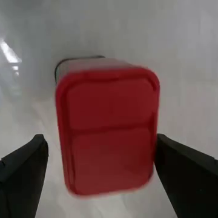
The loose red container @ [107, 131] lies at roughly 0.086 m from the camera.
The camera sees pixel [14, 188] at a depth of 0.061 m.
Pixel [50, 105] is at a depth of 0.161 m.
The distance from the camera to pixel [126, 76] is 0.083 m.
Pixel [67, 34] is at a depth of 0.150 m.
